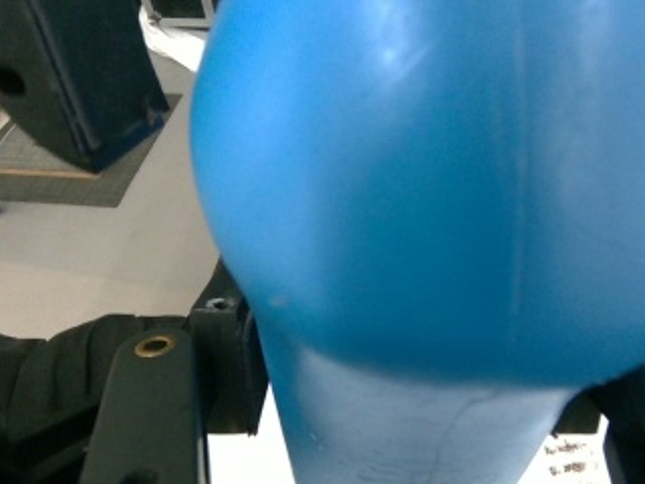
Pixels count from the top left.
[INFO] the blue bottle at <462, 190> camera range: 1.7 inches
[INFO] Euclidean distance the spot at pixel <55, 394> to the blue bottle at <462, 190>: 17.2 inches
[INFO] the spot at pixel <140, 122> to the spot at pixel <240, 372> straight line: 1.8 inches
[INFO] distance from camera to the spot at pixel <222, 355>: 3.1 inches
